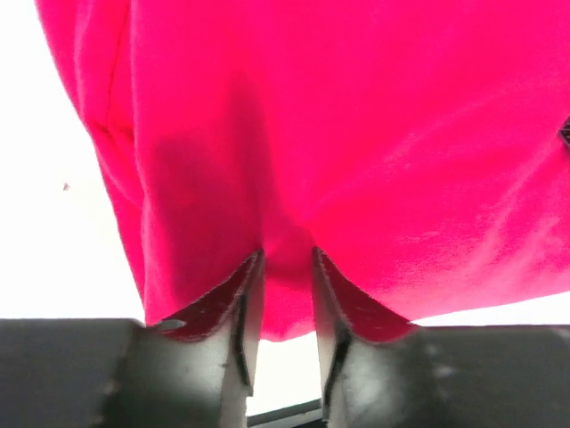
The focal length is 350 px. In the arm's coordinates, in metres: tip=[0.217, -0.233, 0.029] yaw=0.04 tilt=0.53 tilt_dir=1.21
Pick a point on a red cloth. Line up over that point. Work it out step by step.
Red cloth: at (378, 133)
Spot straight below the gripper: (286, 258)
Error right in the picture ≈ 0.034 m
Error up in the picture ≈ 0.053 m
Picture right, in the arm's axes = (cos(yaw), sin(yaw)) = (cos(0.04), sin(0.04)) = (0.999, 0.040)
Picture up, in the arm's axes = (-sin(yaw), cos(yaw)) = (-0.040, 0.999)
Move = error right × picture right + error up × picture up = 0.034 × (0.999, 0.040) + 0.053 × (-0.040, 0.999) = (0.032, 0.054) m
Goal = tip + move = (0.217, -0.233) + (0.032, 0.054) = (0.249, -0.179) m
Distance to move = √(0.032² + 0.054²) = 0.063 m
Already lined up (within 0.02 m)? 0.063 ≥ 0.02, so no
